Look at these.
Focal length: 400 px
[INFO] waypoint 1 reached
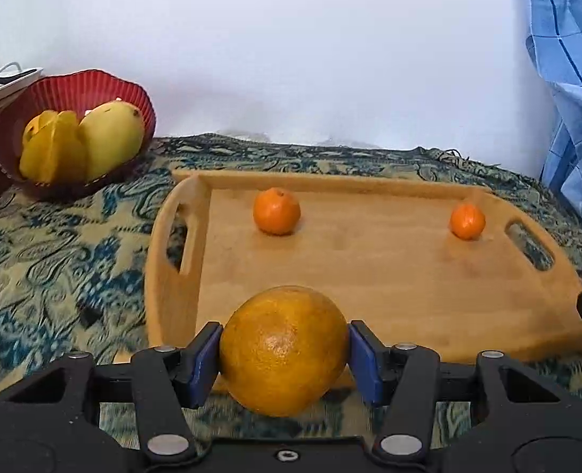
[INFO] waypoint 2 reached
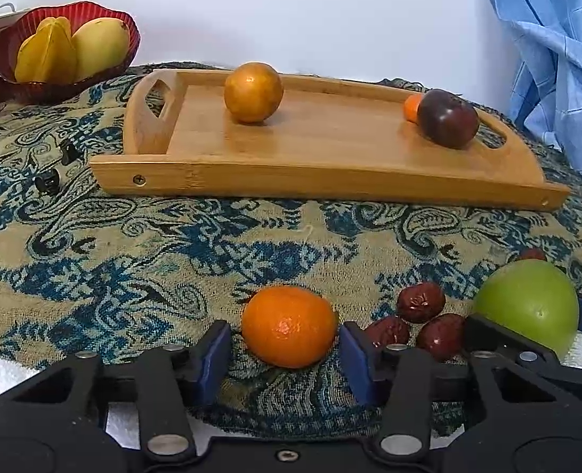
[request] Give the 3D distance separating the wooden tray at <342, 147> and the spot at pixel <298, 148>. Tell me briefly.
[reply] Just about 1.6 inches.
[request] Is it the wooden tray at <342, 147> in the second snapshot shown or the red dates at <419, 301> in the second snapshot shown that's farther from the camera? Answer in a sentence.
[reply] I'd go with the wooden tray.
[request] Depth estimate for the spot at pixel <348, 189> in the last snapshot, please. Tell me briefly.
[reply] Around 10.1 inches.
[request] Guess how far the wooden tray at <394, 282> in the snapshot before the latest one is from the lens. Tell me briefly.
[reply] Approximately 12.3 inches.
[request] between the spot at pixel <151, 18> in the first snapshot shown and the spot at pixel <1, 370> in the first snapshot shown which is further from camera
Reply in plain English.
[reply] The spot at pixel <151, 18> in the first snapshot shown, I'd say.
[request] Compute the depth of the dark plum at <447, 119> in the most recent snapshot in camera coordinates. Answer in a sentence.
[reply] I'd say 13.5 inches.
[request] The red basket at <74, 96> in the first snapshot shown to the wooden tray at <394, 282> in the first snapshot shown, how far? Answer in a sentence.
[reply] My estimate is 19.2 inches.
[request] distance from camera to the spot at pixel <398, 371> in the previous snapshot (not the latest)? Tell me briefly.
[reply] Maybe 4.0 inches.
